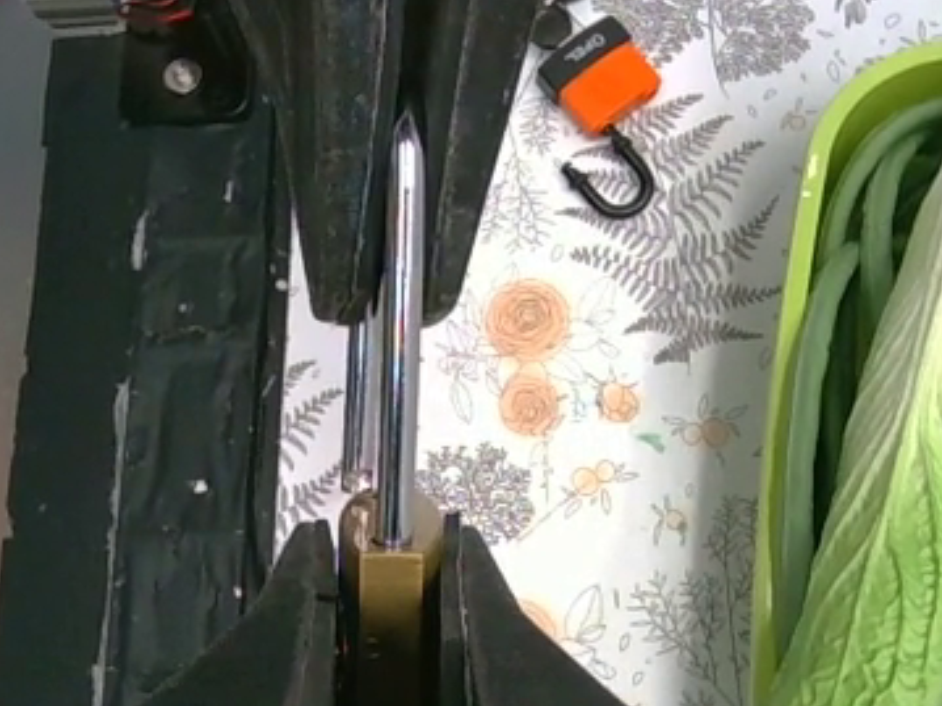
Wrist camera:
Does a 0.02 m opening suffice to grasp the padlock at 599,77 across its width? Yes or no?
No.

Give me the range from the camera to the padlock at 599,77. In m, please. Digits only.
0.478

